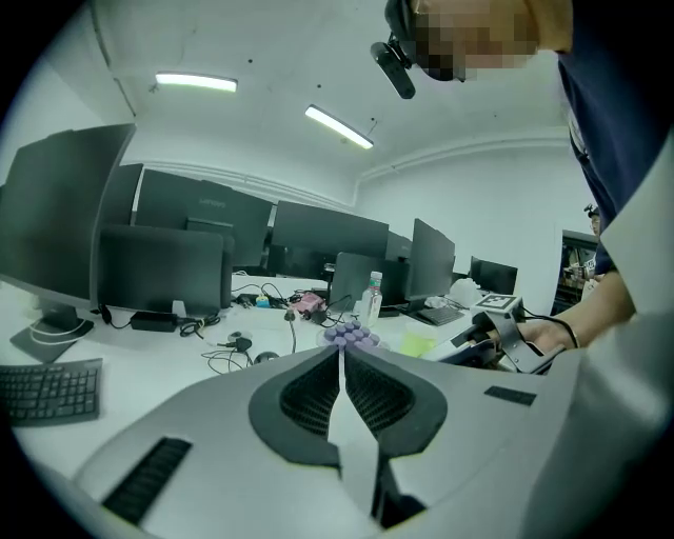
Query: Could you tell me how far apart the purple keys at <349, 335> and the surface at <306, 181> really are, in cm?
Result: 342.3 centimetres.
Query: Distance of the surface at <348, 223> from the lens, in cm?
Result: 80.4 centimetres.
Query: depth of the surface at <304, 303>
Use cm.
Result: 63.0 centimetres.
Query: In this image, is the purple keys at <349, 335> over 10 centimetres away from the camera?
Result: Yep.
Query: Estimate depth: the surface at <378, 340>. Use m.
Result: 0.221 metres.
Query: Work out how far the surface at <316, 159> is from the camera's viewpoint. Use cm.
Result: 297.3 centimetres.
